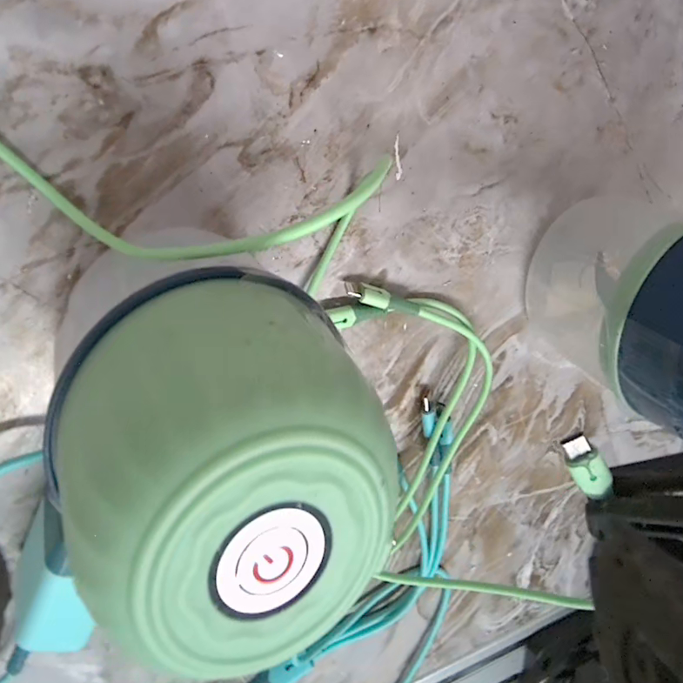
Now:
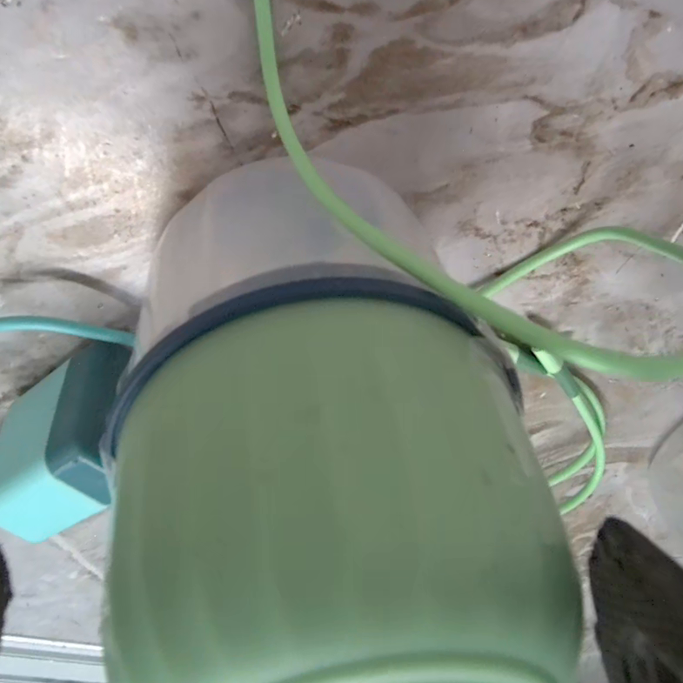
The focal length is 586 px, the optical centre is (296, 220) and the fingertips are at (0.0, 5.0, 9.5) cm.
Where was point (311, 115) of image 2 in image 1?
[90, 239]
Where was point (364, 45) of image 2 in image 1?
[88, 185]
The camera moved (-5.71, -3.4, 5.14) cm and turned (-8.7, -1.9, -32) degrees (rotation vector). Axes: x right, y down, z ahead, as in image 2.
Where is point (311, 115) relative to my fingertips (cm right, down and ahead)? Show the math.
Same point in image 1: (90, 239)
Lens distortion: small
With the camera's turn undone = (90, 239) rotated by (8.7, 1.9, 32) degrees = (152, 46)
Shift in x = 152 - 311 = -159 px
Pixels from centre = 152 - 296 = -144 px
Depth = (focal length * move right - pixels from centre * move ahead) / shift = (586 * (-5.71) - (-144) * 5.14) / (-159) = (-3346.06 - (-740.16)) / (-159) = -2605.9 / (-159) = 16.4 cm
Right of the camera = (x - centre x) * depth / focal length = (311 - 296) * 16.4 / 586 = 0.4 cm
Down from the camera = (y - centre y) * depth / focal length = (115 - 220) * 16.4 / 586 = -2.9 cm
From the fingertips = (right, down, depth) - fingertips = (0.4, -2.9, 16.4) - (0.0, 5.0, 9.5) = (0.4, -7.9, 6.9) cm
Between the fingers? no
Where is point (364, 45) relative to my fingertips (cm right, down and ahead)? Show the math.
Same point in image 1: (88, 185)
Lens distortion: small
With the camera's turn undone = (88, 185) rotated by (8.7, 1.9, 32) degrees = (178, -4)
Shift in x = 178 - 364 = -186 px
Pixels from centre = 178 - 296 = -118 px
Depth = (focal length * move right - pixels from centre * move ahead) / shift = (586 * (-5.71) - (-118) * 5.14) / (-186) = (-3346.06 - (-606.52)) / (-186) = -2739.54 / (-186) = 14.7 cm
Right of the camera ~ 1.7 cm
Down from the camera ~ -4.1 cm
From the fingertips = (right, down, depth) - fingertips = (1.7, -4.1, 14.7) - (0.0, 5.0, 9.5) = (1.7, -9.1, 5.2) cm
Between the fingers? no
